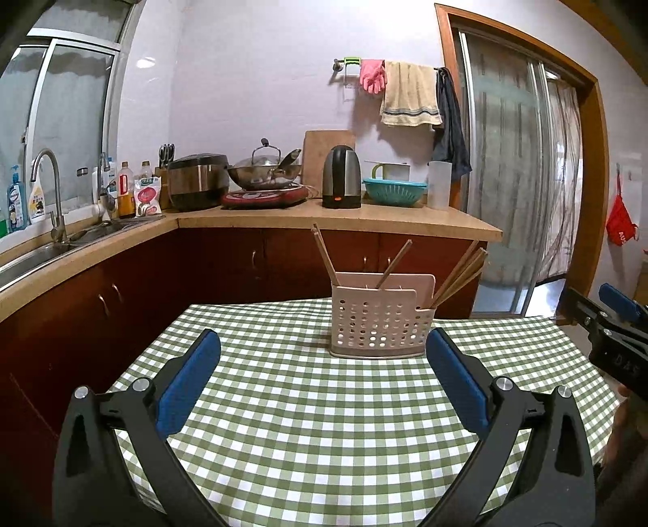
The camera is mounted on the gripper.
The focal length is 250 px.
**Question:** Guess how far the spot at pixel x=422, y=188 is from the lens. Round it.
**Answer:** 0.93 m.

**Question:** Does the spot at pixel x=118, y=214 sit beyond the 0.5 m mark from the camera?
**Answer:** Yes.

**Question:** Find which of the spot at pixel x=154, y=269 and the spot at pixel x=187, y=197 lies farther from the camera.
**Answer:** The spot at pixel x=187, y=197.

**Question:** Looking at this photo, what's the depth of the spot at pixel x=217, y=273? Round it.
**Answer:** 0.86 m.

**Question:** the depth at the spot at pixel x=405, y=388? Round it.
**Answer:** 0.35 m.

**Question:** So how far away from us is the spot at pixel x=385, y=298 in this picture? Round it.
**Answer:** 0.38 m.

